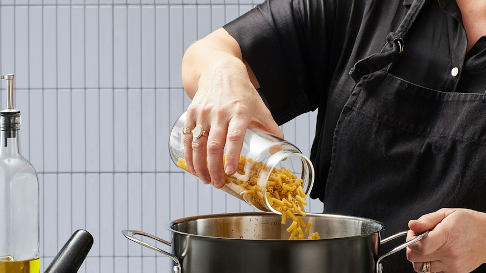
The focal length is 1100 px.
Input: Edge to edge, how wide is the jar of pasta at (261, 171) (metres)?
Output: 0.10m
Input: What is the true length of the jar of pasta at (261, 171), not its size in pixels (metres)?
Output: 0.21m
